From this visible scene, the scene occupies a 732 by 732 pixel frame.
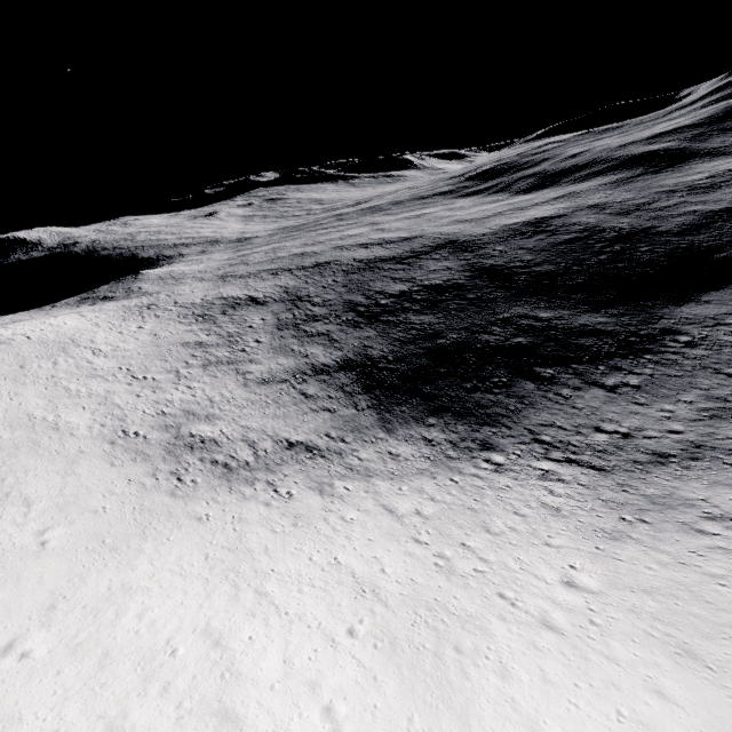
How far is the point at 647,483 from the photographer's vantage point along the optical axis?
2367 centimetres

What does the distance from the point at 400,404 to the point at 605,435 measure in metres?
18.4

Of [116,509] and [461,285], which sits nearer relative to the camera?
[116,509]

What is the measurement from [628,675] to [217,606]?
1775cm

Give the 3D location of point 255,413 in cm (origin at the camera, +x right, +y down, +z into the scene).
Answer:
(-1153, 496, 3822)

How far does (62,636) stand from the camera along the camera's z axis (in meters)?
16.5

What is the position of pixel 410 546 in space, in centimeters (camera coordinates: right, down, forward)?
(266, 1090, 2214)

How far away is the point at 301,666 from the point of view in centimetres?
1467

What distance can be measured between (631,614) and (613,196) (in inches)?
3341

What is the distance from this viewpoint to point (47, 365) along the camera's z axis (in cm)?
4216

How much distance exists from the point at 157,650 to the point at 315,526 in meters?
10.9

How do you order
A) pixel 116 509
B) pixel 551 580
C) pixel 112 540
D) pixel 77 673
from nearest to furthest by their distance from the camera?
pixel 77 673, pixel 551 580, pixel 112 540, pixel 116 509

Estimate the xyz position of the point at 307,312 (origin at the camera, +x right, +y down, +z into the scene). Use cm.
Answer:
(-966, -872, 6003)

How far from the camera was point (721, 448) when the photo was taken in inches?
951

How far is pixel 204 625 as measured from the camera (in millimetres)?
17156

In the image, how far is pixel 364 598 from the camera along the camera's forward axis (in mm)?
18281

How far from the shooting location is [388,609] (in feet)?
57.3

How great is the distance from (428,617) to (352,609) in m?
3.61

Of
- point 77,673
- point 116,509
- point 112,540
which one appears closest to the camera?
point 77,673

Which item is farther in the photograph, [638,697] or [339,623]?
[339,623]

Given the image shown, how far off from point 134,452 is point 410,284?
4761 centimetres

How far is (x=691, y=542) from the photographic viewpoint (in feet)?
63.1

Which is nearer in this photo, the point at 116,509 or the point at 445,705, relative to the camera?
the point at 445,705
